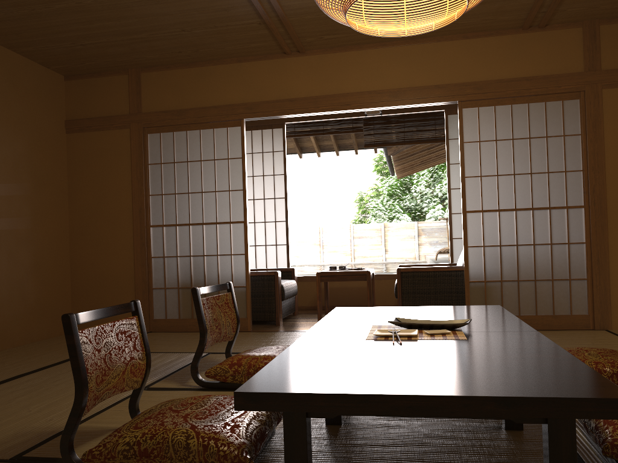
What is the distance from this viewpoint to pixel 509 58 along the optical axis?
175 inches

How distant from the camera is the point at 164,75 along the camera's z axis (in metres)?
5.03

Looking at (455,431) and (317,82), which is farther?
(317,82)

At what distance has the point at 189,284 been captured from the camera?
8.08 meters

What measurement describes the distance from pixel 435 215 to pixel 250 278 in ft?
38.5

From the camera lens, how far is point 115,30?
4.20m

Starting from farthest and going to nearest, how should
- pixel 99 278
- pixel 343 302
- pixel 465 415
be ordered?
pixel 343 302 > pixel 99 278 > pixel 465 415

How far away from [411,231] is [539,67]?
26.0ft

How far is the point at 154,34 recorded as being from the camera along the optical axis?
4303 millimetres

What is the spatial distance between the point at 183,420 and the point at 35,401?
1.36 meters

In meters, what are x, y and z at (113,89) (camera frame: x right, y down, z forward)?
(-1.87, -1.46, 5.12)

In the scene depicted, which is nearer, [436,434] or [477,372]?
[477,372]

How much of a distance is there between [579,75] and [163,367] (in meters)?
3.90

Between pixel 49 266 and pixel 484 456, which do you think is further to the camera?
pixel 49 266

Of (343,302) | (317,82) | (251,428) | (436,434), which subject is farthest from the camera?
(343,302)

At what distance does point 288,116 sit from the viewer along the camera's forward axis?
4825 mm

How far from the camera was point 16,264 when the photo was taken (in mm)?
4501

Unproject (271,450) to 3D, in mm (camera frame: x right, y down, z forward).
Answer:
(-137, 766, 1969)

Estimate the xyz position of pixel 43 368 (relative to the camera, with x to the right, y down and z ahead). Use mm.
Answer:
(-1770, 841, 3572)

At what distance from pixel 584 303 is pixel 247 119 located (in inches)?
203

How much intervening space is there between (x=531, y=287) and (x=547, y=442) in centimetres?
658

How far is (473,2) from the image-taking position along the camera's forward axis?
7.21ft

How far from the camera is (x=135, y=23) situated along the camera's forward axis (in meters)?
4.08
